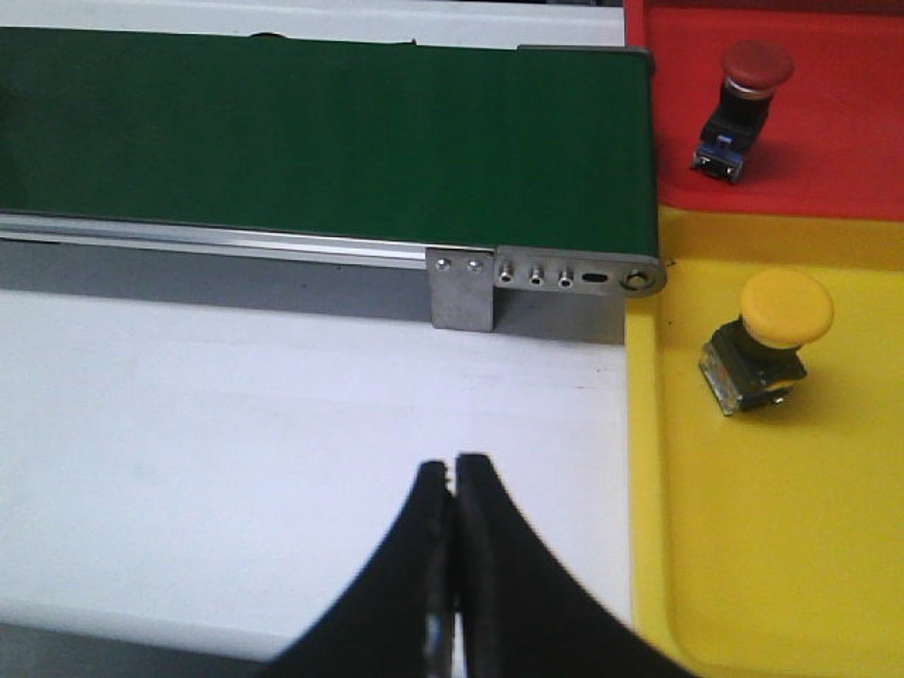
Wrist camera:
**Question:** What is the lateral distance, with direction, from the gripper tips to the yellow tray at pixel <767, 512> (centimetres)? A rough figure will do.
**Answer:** right 14 centimetres

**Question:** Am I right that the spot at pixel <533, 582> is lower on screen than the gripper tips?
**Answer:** yes

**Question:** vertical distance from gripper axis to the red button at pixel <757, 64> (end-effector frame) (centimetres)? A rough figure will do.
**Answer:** up 7 centimetres

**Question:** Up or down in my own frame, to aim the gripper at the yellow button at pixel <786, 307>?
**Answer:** down

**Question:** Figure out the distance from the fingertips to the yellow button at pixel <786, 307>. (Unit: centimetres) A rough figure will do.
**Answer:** 23 centimetres

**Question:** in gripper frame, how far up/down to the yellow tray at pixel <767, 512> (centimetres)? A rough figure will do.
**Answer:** down 12 centimetres

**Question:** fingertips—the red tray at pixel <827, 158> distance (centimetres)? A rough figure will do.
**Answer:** 43 centimetres

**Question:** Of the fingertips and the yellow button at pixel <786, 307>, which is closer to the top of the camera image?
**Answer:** the yellow button at pixel <786, 307>

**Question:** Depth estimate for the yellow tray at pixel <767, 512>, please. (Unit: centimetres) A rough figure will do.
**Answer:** 32 centimetres

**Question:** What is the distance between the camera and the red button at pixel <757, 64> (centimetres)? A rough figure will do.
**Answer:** 38 centimetres

